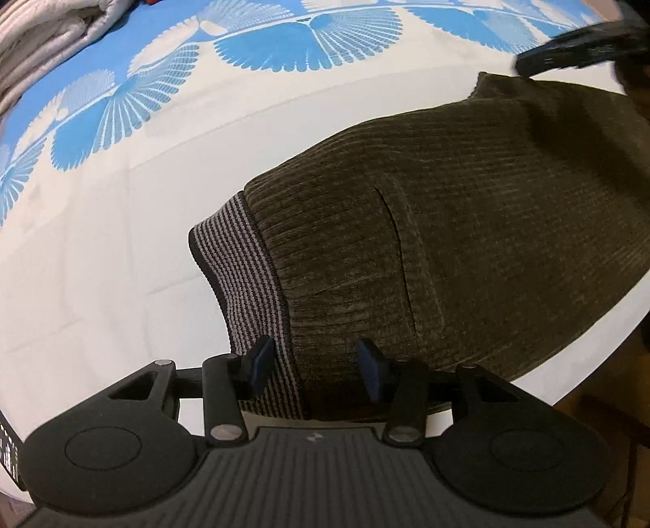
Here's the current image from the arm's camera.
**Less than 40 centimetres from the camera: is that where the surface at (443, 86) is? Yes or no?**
yes

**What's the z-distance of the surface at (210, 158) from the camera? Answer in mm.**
approx. 267 millimetres

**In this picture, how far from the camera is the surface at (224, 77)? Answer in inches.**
approx. 12.0 inches

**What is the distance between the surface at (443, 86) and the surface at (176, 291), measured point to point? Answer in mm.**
approx. 349 millimetres

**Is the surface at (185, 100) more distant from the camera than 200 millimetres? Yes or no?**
yes

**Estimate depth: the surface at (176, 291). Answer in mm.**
approx. 229 millimetres

